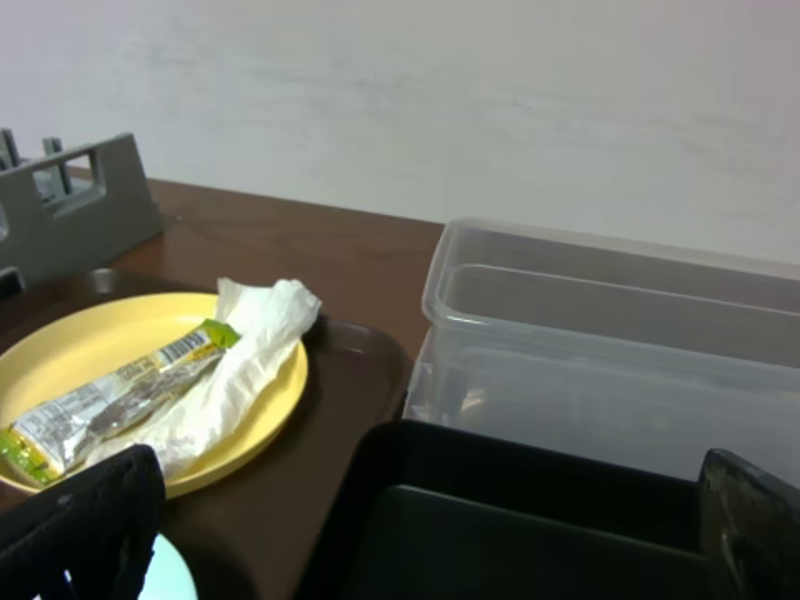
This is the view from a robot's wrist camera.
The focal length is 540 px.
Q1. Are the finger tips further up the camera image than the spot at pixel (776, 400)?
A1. No

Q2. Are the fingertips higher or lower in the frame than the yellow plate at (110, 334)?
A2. Lower

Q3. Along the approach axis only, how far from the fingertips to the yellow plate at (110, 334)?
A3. 25.8 centimetres

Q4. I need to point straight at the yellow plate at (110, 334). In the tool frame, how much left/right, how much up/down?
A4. Left 21.9 centimetres, then down 10.8 centimetres

